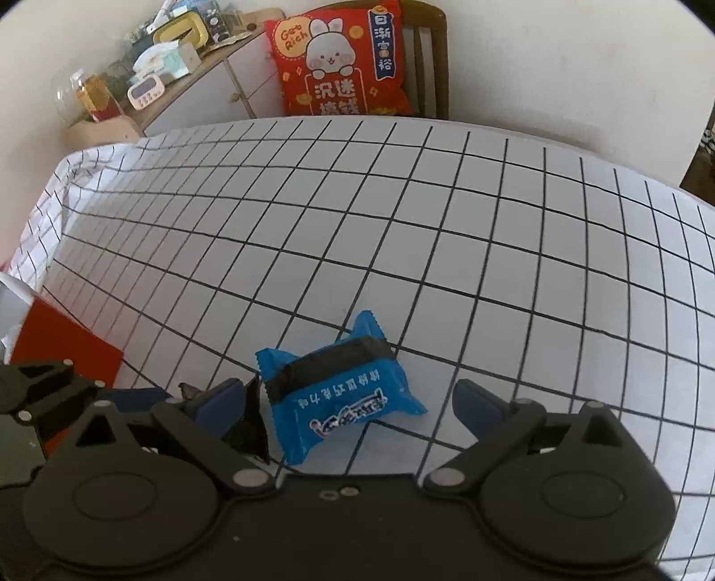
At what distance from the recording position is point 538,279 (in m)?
0.197

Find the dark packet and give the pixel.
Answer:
(250, 416)

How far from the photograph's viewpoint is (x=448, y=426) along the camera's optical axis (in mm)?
171

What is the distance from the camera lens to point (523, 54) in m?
0.579

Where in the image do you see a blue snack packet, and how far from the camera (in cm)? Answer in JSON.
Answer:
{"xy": [342, 389], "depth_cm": 15.6}

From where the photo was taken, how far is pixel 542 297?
7.50 inches

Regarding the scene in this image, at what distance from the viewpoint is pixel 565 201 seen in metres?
0.219

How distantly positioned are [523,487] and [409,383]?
0.138 m

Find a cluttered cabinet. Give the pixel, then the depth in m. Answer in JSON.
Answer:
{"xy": [179, 67], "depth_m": 0.508}

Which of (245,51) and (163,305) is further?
(245,51)

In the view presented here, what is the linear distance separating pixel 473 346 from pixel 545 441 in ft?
0.388

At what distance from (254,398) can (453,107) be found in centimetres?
96.1

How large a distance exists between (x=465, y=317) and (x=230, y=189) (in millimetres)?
258

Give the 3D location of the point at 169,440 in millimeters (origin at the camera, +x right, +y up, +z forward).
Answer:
(-44, -33, 67)

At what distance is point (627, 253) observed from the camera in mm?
187

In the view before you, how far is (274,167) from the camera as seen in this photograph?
309mm

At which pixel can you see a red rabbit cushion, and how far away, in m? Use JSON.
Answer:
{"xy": [340, 63], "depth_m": 0.654}

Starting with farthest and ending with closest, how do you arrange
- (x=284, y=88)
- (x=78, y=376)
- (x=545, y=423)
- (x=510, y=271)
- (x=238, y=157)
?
(x=284, y=88) → (x=238, y=157) → (x=510, y=271) → (x=78, y=376) → (x=545, y=423)

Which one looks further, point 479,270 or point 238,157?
point 238,157

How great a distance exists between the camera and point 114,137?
467mm

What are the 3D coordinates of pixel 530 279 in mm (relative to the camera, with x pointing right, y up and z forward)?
(119, 17, 198)
